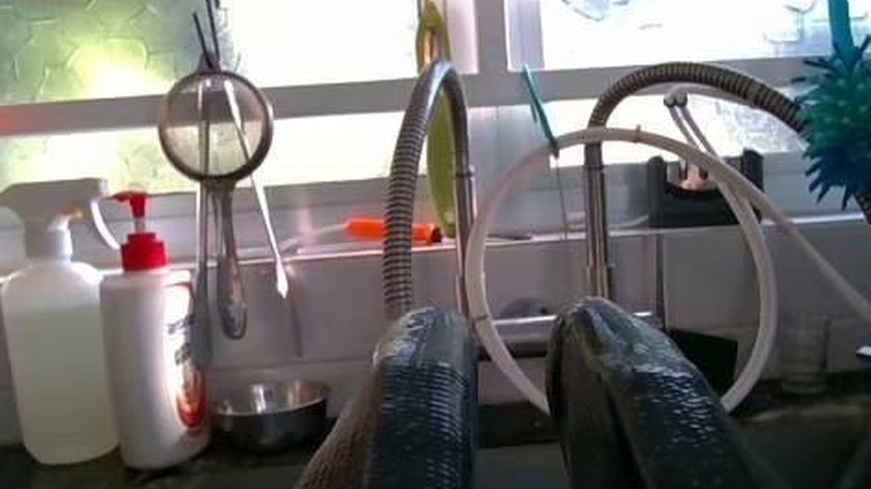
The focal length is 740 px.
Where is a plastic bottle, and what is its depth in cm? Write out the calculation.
Location: (156, 386)
Edges: (131, 193), (167, 465)
Size in pixels = √((167 - 131)² + (465 - 193)²) = 274 px
Actual size ≈ 18.9 cm
Depth = focal length · actual size / size in pixels = 740 · 18.9 / 274 = 51.0 cm
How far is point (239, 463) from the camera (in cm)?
52.1
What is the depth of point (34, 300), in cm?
50.7
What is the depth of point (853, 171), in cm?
39.0
